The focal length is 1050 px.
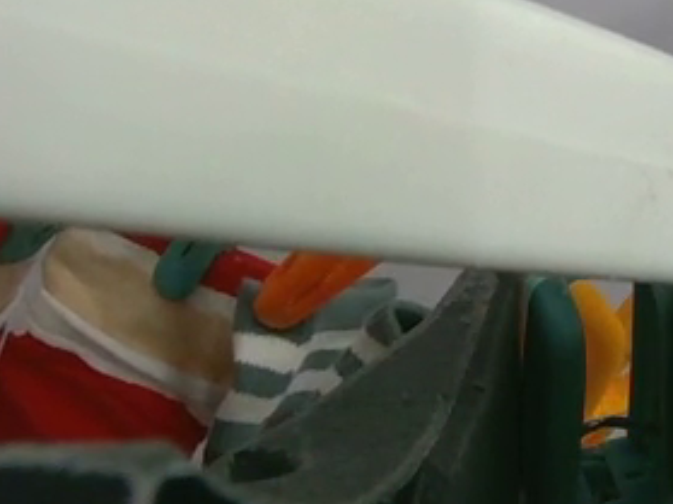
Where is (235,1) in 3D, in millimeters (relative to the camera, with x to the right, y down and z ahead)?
(-6, -15, 66)

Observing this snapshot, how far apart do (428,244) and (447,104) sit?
0.033 ft

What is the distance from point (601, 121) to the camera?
0.080m

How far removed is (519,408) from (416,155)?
2.03 inches

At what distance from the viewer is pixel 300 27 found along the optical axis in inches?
2.67

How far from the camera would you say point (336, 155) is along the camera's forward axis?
7.1cm

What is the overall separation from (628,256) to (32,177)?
0.147 ft

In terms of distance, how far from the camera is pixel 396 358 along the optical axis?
0.335 ft

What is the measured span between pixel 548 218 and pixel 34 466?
4.9cm

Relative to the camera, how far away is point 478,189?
7.6 cm

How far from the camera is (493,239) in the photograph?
0.078 metres

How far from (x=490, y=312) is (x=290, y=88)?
0.050m

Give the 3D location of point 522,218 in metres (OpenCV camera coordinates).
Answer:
(0.014, -0.002, 0.078)

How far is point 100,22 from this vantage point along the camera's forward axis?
0.209ft

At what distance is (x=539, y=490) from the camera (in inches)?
4.69

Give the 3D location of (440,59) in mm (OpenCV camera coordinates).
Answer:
(7, -13, 72)

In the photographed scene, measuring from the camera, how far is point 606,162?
81mm
